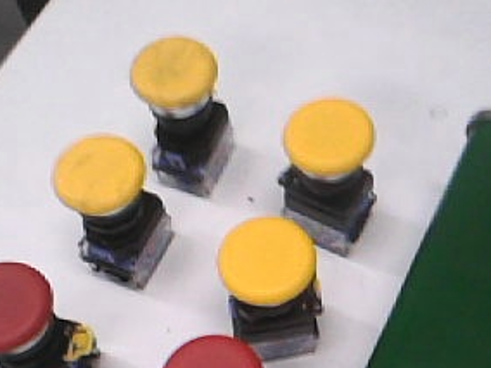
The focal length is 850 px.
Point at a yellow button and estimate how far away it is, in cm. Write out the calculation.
Pixel: (265, 258)
Endpoints: (218, 261), (315, 261)
Span in pixels = 315 − 218 = 97 px
Physical span ≈ 3.7 cm
Distance = focal length × physical span ÷ span in pixels = 850 × 3.7 ÷ 97 = 32.4 cm
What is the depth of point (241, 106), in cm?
44.7
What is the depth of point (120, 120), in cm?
44.9
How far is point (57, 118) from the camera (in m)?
0.45
